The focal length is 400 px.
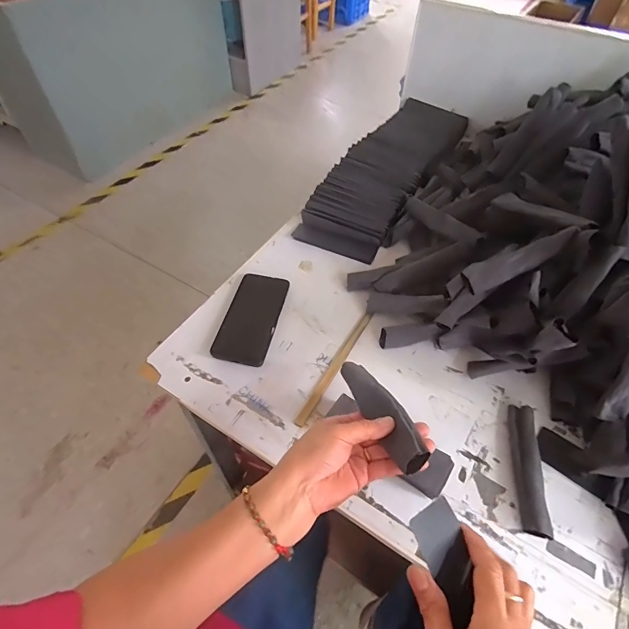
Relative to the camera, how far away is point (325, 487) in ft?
1.178

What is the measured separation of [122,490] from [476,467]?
1122mm

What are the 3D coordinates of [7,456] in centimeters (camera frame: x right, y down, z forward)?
(-114.1, 53.0, 147.6)

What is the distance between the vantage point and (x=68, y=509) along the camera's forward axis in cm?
114.0

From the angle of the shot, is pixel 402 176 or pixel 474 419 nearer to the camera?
pixel 474 419

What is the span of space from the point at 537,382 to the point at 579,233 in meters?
0.206

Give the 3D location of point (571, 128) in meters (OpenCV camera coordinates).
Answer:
(0.395, -0.285, 0.610)

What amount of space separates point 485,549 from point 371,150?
76.7 centimetres

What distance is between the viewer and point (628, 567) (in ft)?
1.401

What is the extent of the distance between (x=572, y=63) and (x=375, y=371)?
75.0 cm

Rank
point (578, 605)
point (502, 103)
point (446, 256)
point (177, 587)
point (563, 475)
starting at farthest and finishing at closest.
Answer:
point (502, 103)
point (446, 256)
point (563, 475)
point (578, 605)
point (177, 587)

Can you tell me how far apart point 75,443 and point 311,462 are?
3.982ft

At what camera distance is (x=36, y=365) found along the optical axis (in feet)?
4.941

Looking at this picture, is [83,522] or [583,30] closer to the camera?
[583,30]

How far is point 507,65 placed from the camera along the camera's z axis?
32.33 inches

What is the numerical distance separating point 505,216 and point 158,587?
61.9cm

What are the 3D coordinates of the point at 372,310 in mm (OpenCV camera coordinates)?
(91, -6, 617)

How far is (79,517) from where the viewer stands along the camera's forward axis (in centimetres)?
114.4

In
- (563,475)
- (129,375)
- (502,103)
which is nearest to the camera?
(563,475)

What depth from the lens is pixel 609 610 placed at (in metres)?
0.407

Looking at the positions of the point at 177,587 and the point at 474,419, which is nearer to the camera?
the point at 177,587

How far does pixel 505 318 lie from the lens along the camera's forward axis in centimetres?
51.7

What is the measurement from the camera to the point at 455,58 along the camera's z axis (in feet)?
2.775
